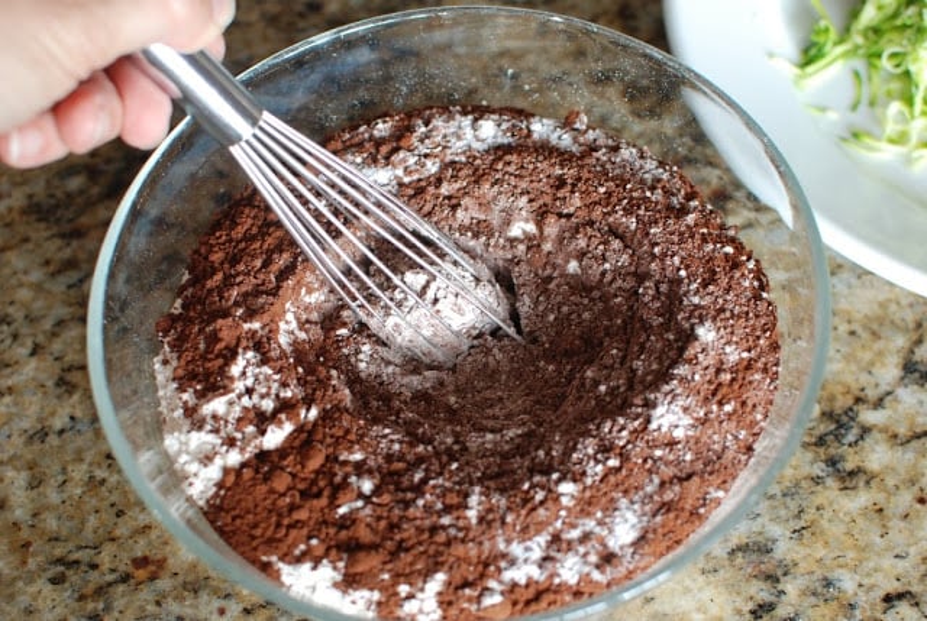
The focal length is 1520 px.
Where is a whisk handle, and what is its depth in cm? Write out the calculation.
Pixel: (204, 91)
Endpoints: (148, 47), (254, 129)
Size in the image = sqrt((254 - 148)^2 + (129 - 47)^2) = 134 px
Actual size: about 4.2 cm
Distance = focal length * actual size / size in the image = 1520 * 4.2 / 134 = 47.6 cm
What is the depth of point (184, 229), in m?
0.56
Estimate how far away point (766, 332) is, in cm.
52.6
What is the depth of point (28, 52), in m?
0.46
